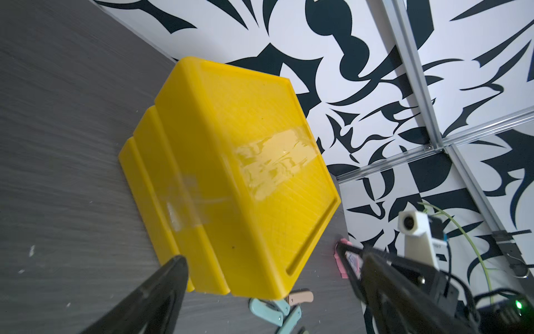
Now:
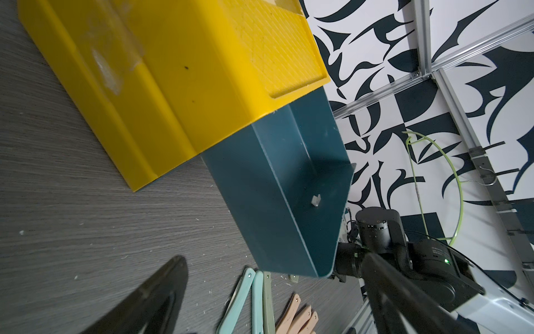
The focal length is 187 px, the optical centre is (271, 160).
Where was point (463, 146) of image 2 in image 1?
[486, 227]
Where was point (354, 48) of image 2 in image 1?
[364, 124]
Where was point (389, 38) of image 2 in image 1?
[397, 118]
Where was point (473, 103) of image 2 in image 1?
[491, 182]
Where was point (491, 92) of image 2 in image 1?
[509, 173]
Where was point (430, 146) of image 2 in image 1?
[449, 222]
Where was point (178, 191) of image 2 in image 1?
hidden
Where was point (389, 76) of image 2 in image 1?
[401, 146]
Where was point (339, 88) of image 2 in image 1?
[351, 153]
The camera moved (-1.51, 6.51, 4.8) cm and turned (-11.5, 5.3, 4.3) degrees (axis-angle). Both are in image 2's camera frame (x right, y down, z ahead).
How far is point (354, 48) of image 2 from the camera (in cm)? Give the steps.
Match in image 1: (364, 124)
Lens distortion: small, but non-square pixels can throw off triangulation
Depth by eye ≈ 60.4 cm
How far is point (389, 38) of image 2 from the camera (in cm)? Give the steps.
Match in image 1: (397, 118)
Lens distortion: small, but non-square pixels can throw off triangulation
Depth by eye ≈ 58.4 cm
